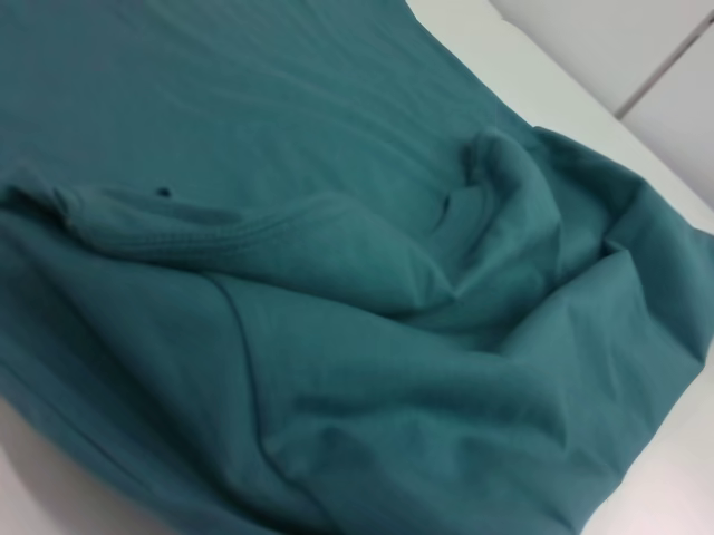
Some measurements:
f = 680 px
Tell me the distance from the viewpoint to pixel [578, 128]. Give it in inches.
27.9
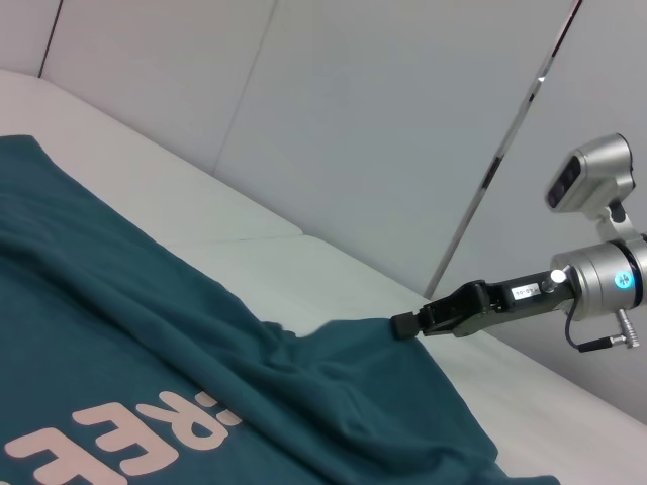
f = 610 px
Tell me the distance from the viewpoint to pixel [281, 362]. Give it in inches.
16.4
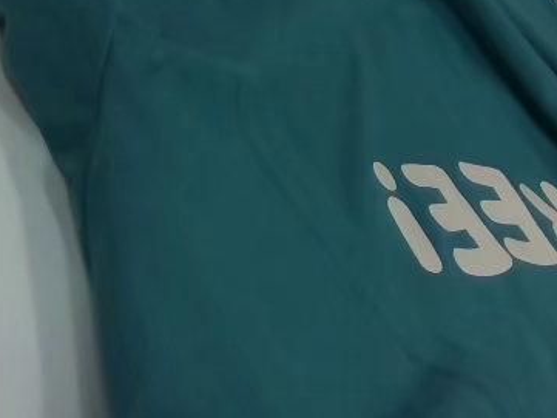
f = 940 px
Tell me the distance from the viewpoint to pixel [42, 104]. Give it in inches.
10.8
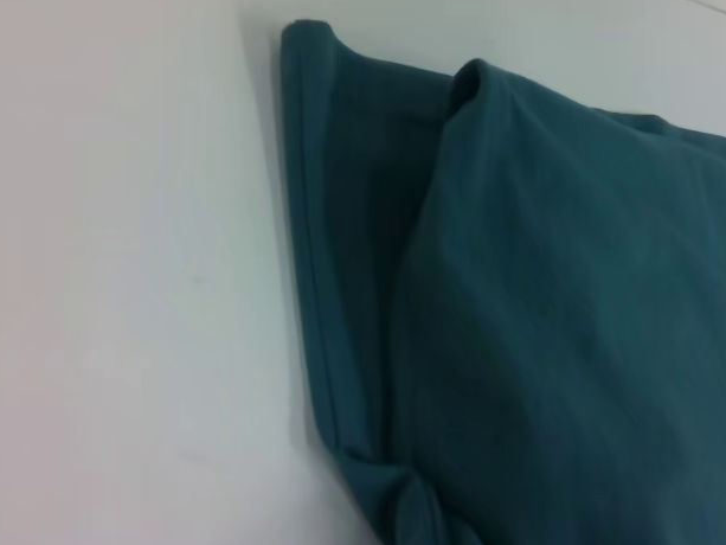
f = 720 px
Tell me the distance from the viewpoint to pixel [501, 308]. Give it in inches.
8.7
